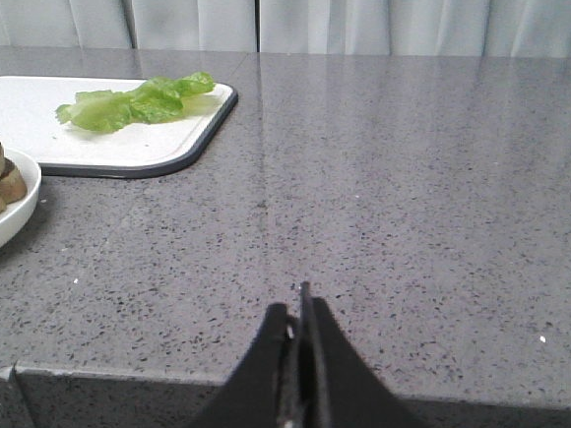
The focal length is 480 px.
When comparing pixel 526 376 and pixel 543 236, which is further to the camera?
pixel 543 236

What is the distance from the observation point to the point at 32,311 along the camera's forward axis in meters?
0.231

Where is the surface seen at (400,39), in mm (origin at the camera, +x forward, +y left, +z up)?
(713, -169, 257)

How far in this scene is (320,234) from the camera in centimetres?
28.9

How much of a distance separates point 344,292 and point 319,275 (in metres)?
0.017

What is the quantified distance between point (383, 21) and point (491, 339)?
58.9 centimetres

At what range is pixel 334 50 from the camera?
0.731 metres

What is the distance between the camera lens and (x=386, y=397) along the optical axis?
0.074m

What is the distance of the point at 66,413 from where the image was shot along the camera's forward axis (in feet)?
0.674

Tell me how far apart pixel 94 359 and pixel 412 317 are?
14.1cm

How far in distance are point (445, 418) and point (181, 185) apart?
0.755ft

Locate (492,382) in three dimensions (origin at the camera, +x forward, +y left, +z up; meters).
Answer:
(0.194, -0.082, -0.066)

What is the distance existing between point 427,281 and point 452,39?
55.9 cm

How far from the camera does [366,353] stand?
0.207 m

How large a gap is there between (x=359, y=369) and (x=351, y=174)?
0.942ft

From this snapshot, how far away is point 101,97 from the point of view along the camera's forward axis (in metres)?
0.436

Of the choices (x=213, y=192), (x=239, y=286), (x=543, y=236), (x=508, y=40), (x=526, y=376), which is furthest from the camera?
(x=508, y=40)

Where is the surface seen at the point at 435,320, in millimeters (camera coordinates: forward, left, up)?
(224, -69, -49)

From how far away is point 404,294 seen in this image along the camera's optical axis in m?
0.240

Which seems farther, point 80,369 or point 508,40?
point 508,40

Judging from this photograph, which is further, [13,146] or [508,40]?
[508,40]

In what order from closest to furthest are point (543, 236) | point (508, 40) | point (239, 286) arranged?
point (239, 286), point (543, 236), point (508, 40)

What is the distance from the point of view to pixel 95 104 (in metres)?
0.418
